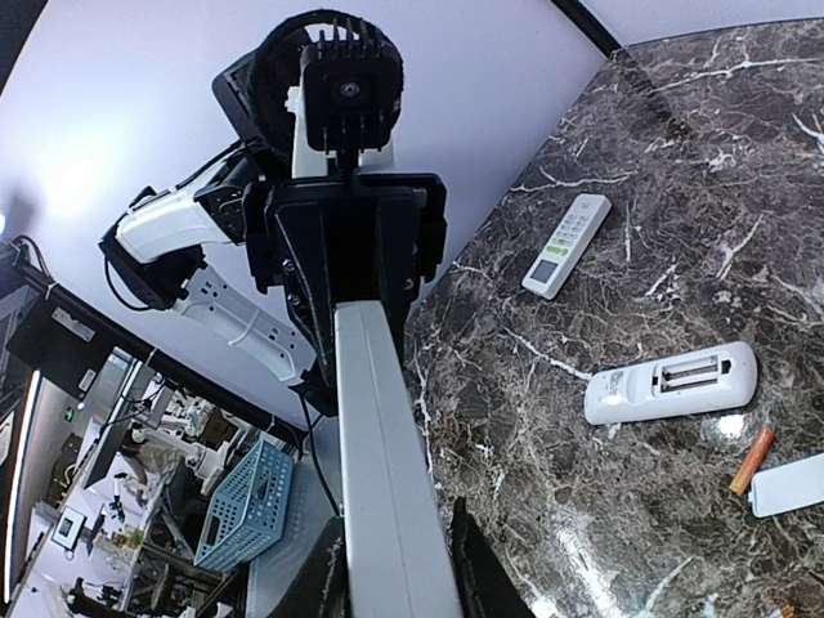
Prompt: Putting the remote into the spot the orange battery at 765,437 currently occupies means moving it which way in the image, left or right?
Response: right

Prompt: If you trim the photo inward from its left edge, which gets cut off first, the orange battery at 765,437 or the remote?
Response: the remote

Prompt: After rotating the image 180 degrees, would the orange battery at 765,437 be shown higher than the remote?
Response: yes

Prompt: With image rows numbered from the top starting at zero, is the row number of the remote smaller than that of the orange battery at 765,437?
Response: yes

